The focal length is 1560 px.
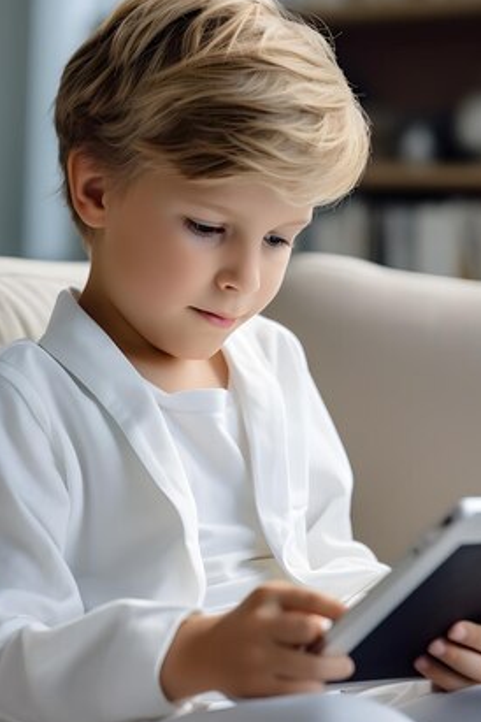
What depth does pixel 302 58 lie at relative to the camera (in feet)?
3.75

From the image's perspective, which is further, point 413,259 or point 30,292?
point 413,259

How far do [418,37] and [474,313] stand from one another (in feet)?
5.67

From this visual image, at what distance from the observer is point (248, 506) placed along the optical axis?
120cm

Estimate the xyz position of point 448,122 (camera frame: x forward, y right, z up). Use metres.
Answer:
(2.88, 0.38, 0.44)

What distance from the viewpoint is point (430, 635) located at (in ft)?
3.29

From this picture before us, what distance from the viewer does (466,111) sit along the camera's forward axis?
9.22 feet

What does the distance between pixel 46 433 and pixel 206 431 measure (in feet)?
0.52

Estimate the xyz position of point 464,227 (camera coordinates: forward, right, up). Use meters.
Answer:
(2.79, 0.40, 0.24)

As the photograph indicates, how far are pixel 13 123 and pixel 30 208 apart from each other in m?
0.16

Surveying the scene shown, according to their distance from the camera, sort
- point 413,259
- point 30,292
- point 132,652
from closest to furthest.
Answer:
point 132,652 → point 30,292 → point 413,259

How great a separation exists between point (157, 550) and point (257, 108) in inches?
12.5

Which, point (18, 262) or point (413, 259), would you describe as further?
point (413, 259)

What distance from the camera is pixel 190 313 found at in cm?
114

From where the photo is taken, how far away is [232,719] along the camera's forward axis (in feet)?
2.97

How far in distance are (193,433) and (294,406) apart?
127 mm

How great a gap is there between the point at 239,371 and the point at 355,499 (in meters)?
0.20

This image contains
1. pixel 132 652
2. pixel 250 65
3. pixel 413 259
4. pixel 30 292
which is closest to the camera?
pixel 132 652

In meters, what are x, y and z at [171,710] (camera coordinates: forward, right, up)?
(0.94, -0.04, -0.21)

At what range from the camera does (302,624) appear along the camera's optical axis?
2.89ft

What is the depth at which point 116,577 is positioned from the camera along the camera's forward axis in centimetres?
109

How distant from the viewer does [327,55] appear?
3.92 ft

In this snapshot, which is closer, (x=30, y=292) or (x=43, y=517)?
(x=43, y=517)
